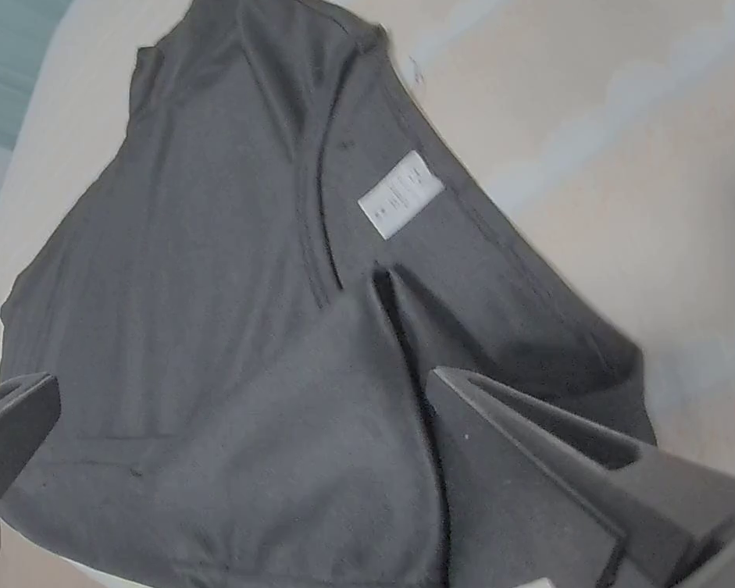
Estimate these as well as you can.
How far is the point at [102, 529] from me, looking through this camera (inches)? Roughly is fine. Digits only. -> 9
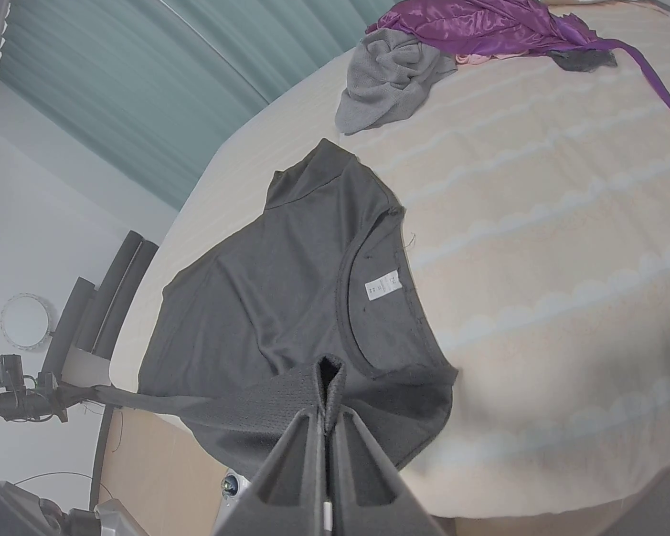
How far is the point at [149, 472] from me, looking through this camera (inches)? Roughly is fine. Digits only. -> 37
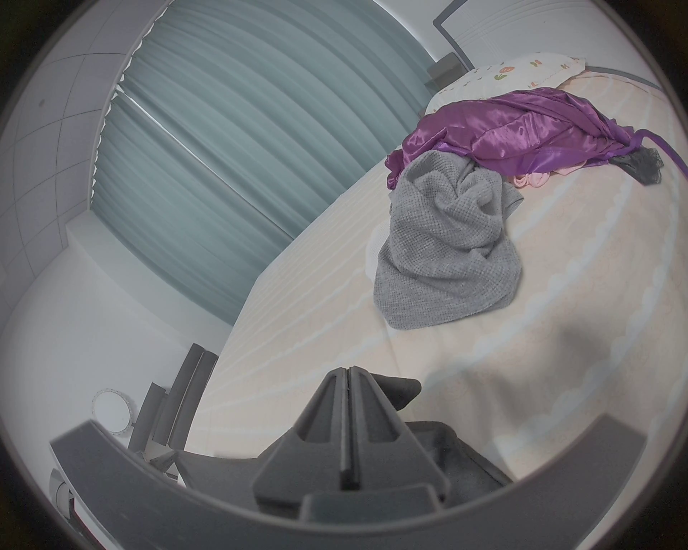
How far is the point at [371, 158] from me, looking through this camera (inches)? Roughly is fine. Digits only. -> 45
